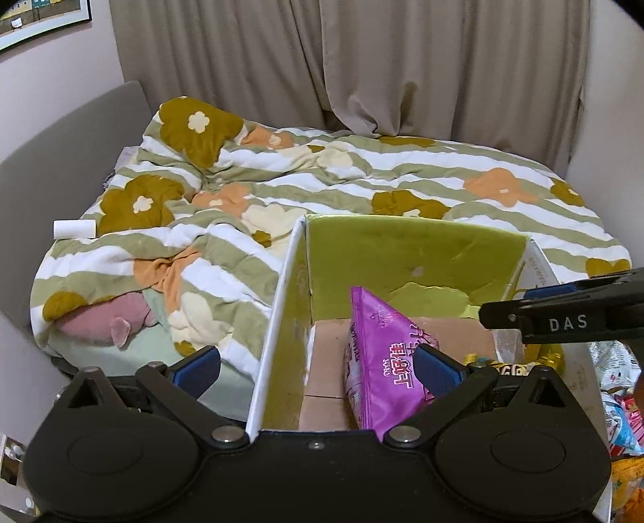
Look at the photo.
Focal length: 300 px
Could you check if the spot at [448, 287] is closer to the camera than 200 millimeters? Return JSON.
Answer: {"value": false}
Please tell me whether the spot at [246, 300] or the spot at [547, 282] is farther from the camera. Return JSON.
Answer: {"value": "spot at [246, 300]"}
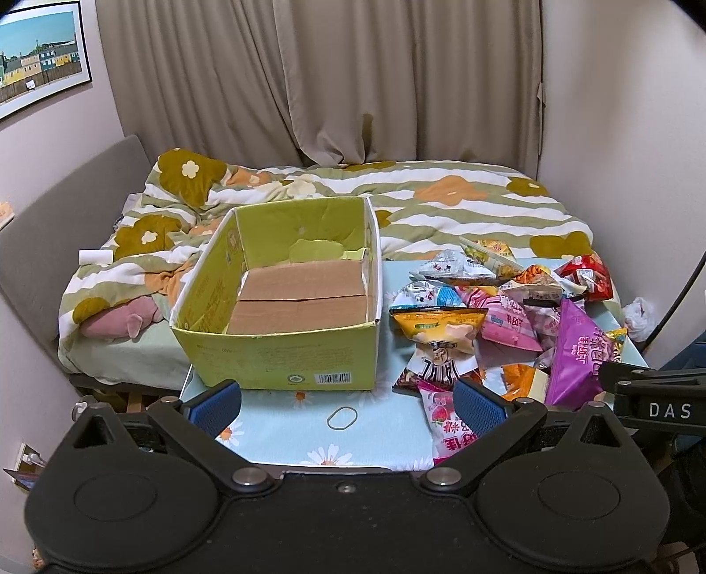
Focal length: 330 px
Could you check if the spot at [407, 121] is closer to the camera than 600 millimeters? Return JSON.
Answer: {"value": false}
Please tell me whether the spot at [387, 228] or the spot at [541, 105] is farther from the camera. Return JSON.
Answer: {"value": "spot at [541, 105]"}
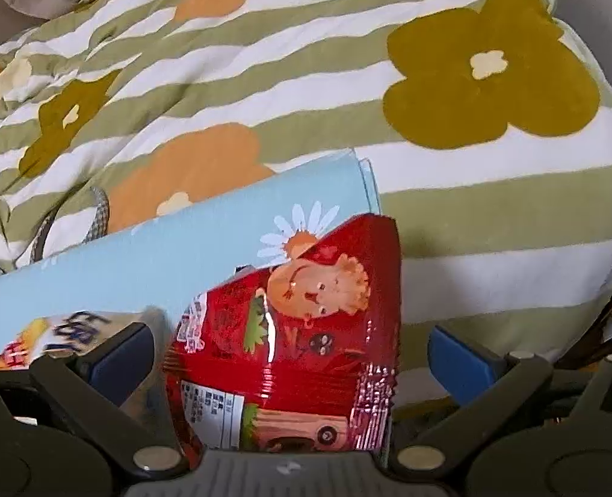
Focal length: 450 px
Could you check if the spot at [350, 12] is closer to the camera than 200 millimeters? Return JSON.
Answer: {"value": false}
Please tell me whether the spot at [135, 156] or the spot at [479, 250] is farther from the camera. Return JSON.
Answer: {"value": "spot at [135, 156]"}
